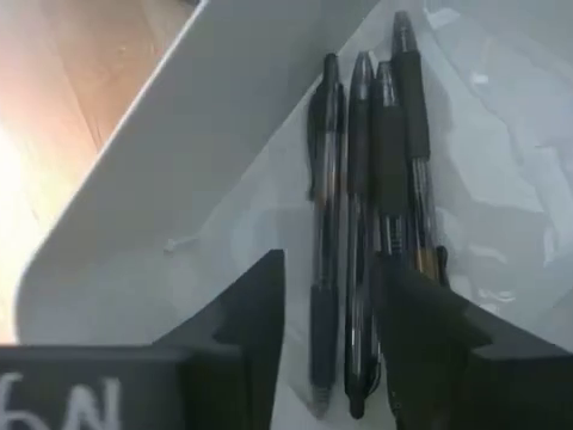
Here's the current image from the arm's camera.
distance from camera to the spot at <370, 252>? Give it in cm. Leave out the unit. 14.6
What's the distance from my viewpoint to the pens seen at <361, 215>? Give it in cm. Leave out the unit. 14.8
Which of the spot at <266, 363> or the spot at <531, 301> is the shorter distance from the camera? spot at <266, 363>
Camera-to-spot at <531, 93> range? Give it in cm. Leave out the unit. 14.0
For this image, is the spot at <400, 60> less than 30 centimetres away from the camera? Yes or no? yes
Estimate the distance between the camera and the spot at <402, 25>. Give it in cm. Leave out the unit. 14.5
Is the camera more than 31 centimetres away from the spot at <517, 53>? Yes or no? no
